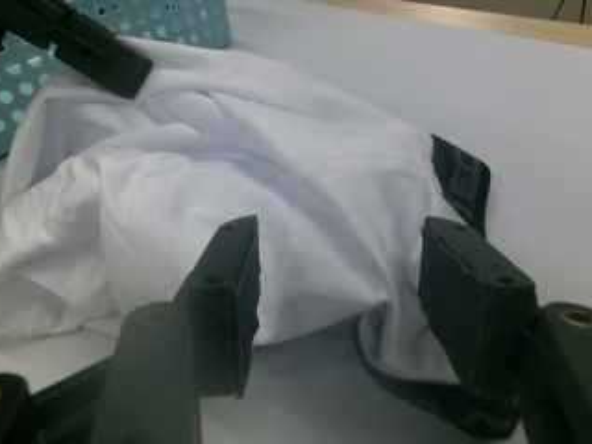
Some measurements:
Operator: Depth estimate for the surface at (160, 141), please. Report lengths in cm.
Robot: approximately 16.6 centimetres
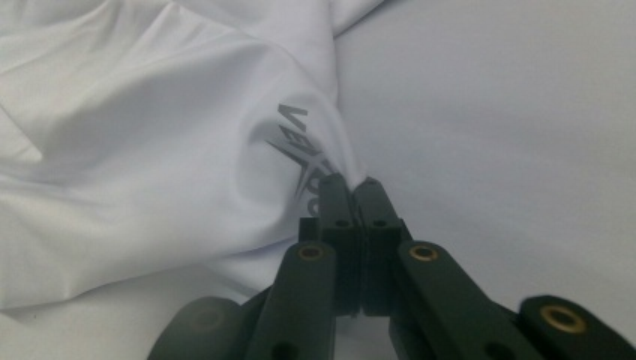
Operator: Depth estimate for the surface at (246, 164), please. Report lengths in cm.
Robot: approximately 13.1 centimetres
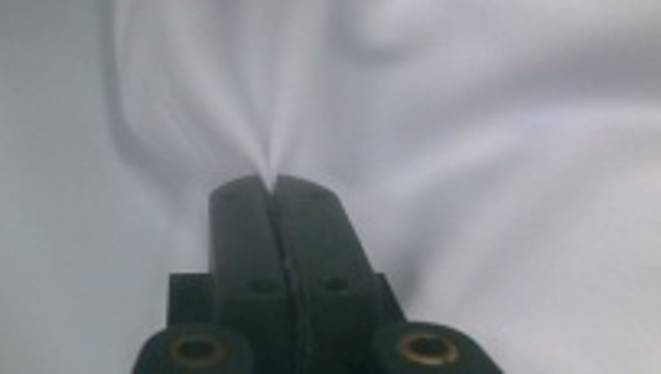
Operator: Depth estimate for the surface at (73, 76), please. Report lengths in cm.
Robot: approximately 14.2 centimetres
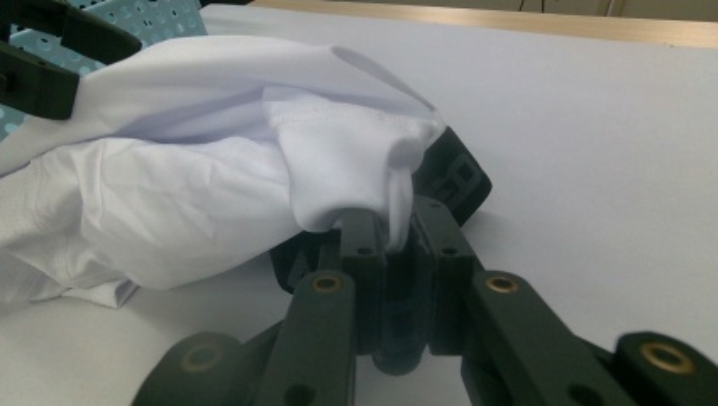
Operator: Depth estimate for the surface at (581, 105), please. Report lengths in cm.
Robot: approximately 24.2 centimetres
